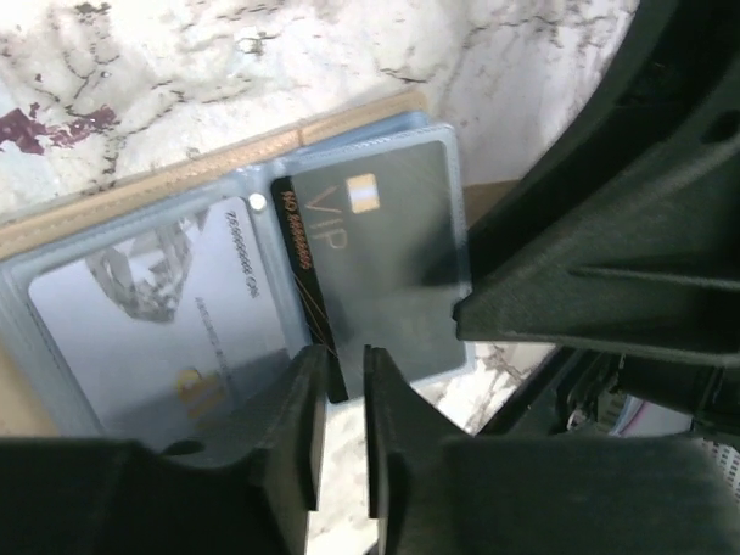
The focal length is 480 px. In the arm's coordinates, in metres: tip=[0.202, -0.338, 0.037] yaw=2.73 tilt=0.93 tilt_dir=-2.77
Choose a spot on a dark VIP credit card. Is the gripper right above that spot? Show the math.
Dark VIP credit card: pixel (366, 222)
Spot straight below the gripper: (299, 339)
Offset right in the picture ≈ 0.011 m
Offset up in the picture ≈ 0.042 m
Picture right, in the arm's axes = (cos(yaw), sin(yaw)) = (cos(2.73), sin(2.73)) = (-0.916, 0.400)
Picture up, in the arm's axes = (-sin(yaw), cos(yaw)) = (-0.400, -0.916)
Move = offset right × picture right + offset up × picture up = 0.011 × (-0.916, 0.400) + 0.042 × (-0.400, -0.916) = (-0.027, -0.034) m
Target = tip + move = (0.202, -0.338) + (-0.027, -0.034) = (0.175, -0.372) m
Distance to move = √((-0.027)² + (-0.034)²) = 0.043 m
Lined up (within 0.02 m)? 0.043 ≥ 0.02, so no
